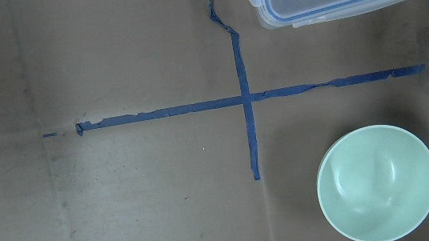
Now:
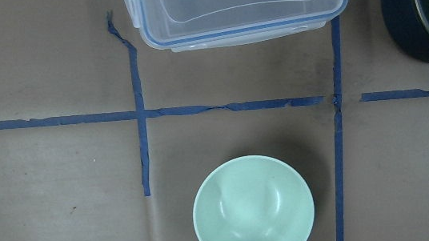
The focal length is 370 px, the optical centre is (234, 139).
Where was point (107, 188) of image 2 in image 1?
[217, 176]
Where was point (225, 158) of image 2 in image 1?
[334, 134]
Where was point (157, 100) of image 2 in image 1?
[262, 83]
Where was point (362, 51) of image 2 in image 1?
out of view
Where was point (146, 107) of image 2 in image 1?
[251, 91]
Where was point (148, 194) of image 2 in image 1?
[258, 178]
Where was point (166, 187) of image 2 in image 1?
[275, 170]
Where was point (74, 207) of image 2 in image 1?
[186, 198]
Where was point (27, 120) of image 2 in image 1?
[135, 114]
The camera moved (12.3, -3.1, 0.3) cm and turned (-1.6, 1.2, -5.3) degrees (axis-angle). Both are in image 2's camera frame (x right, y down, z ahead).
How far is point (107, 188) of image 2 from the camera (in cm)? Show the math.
Match in image 1: (217, 176)
Lens distortion: small
Without the rotation = (217, 176) rotated by (1.6, -1.2, 5.3) degrees = (206, 164)
Shift in x = 206 − 107 = 99 px
Pixels from centre = 206 − 234 = -28 px
Depth = (focal length × move right − pixels from centre × move ahead) ÷ shift = (370 × 12.3 − (-28) × 0.3) ÷ 99 = (4551 − (-8.4)) ÷ 99 = 4559.4 ÷ 99 = 46.1 cm
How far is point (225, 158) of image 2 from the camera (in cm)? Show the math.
Match in image 1: (334, 134)
Lens distortion: small
Without the rotation = (334, 134) rotated by (1.6, -1.2, 5.3) degrees = (326, 133)
Shift in x = 326 − 225 = 101 px
Pixels from centre = 326 − 234 = 92 px
Depth = (focal length × move right − pixels from centre × move ahead) ÷ shift = (370 × 12.3 − 92 × 0.3) ÷ 101 = (4551 − 27.6) ÷ 101 = 4523.4 ÷ 101 = 44.8 cm
